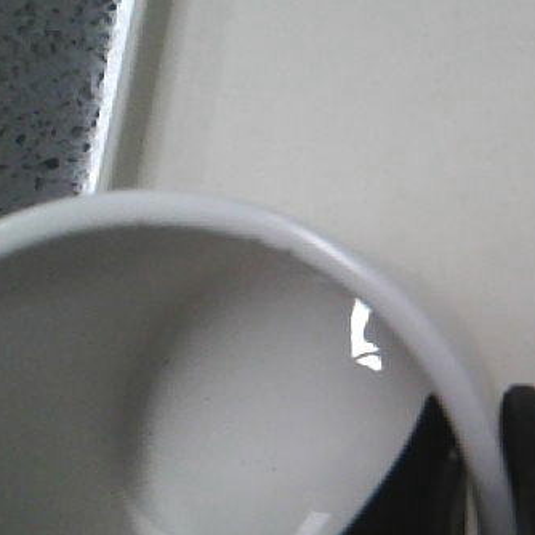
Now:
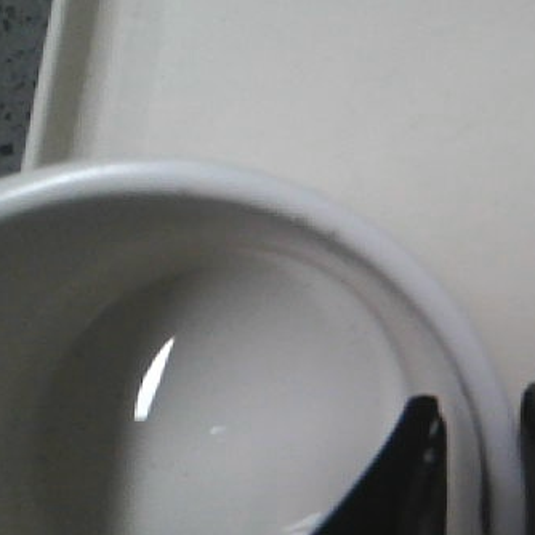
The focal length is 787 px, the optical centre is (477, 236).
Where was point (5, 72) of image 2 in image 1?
[52, 92]
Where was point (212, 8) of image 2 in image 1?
[246, 33]
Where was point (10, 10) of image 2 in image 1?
[56, 34]
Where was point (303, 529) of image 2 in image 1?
[336, 525]
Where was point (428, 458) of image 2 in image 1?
on the gripper
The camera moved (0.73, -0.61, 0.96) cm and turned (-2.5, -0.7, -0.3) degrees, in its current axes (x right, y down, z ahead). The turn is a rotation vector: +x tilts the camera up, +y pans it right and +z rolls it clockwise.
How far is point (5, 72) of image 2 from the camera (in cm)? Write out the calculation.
Match in image 1: (52, 92)
Lens distortion: too large to triangulate
Estimated depth ≈ 18.0 cm
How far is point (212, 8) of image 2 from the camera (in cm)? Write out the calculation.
Match in image 1: (246, 33)
Lens distortion: small
Without the rotation = (246, 33) rotated by (2.5, 0.7, 0.3) degrees = (255, -4)
Parallax in x = 255 − 212 = 43 px
Pixels from centre = 255 − 477 = -222 px
Depth = (focal length × move right − pixels from centre × move ahead) / parallax = (787 × 0.73 − (-222) × 0.96) / 43 = (574.51 − (-213.12)) / 43 = 787.63 / 43 = 18.3 cm
